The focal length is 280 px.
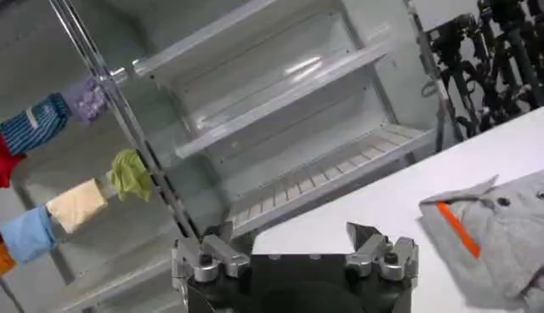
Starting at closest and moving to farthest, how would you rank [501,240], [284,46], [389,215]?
[501,240], [389,215], [284,46]

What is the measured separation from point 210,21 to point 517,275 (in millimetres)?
1416

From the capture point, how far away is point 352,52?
1.343 m

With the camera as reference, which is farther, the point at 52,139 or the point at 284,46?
the point at 284,46

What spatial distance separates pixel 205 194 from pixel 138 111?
1.462ft

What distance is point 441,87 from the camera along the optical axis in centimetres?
90.4

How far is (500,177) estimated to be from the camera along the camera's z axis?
1.595ft

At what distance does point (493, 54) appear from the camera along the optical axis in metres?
1.103

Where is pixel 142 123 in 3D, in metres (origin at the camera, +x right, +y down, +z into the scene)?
(-0.448, -0.125, 0.961)

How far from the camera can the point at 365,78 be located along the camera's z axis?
1350mm

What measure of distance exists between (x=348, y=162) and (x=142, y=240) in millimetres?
1145

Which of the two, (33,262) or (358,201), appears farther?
(33,262)

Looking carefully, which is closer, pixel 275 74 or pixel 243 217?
pixel 243 217

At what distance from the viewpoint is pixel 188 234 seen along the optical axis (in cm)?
99.2

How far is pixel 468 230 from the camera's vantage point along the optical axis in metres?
0.355

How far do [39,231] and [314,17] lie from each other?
1.485 meters

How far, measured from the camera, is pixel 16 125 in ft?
3.533

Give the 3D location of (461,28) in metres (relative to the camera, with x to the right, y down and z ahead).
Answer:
(0.683, -0.477, 1.009)

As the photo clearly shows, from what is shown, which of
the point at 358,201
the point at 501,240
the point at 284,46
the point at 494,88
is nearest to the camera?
the point at 501,240

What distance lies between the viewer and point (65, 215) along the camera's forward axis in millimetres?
1099

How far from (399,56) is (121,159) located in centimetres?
110.4

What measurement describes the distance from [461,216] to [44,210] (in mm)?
1392

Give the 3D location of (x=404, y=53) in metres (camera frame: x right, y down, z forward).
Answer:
(0.466, -0.379, 0.989)
